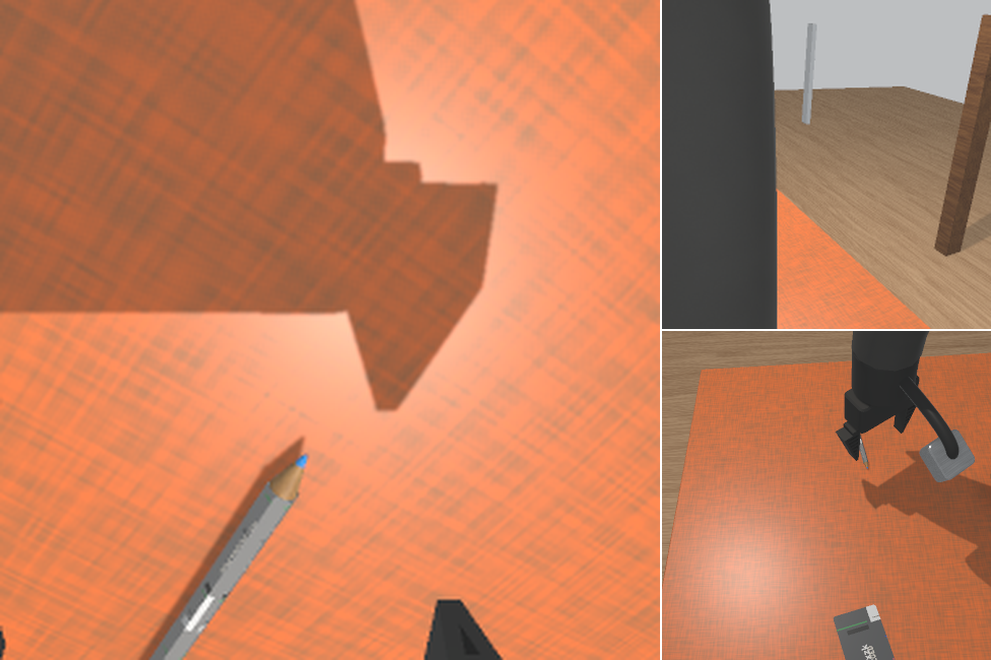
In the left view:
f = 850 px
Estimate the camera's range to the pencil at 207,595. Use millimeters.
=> Around 188 mm
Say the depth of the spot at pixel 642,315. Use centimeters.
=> Around 16.4 cm
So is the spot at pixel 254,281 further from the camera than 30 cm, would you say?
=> No
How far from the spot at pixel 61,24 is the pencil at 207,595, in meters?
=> Around 0.127 m
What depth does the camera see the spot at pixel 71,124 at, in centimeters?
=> Around 13.7 cm
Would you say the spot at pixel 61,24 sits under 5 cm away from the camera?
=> No
